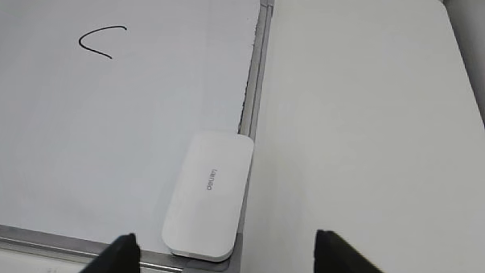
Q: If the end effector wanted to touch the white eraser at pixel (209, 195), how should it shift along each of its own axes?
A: 1.0 centimeters left / 8.4 centimeters down / 20.6 centimeters forward
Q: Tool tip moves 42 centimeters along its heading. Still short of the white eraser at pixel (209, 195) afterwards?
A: no
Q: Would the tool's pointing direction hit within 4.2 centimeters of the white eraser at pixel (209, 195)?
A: no
